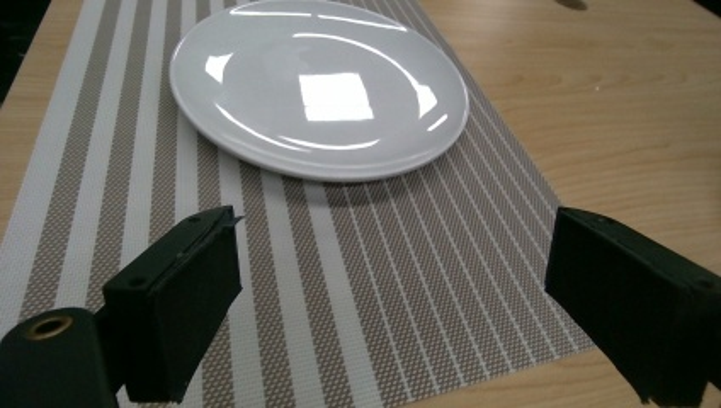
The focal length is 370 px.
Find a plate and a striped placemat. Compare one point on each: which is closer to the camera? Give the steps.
Plate: pixel (313, 87), depth ~ 26.4 cm
Striped placemat: pixel (393, 310), depth ~ 17.4 cm
Comparison: 17.4 < 26.4
Closer to the camera: striped placemat
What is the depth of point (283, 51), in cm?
28.4
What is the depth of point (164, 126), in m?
0.222
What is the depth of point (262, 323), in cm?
16.1
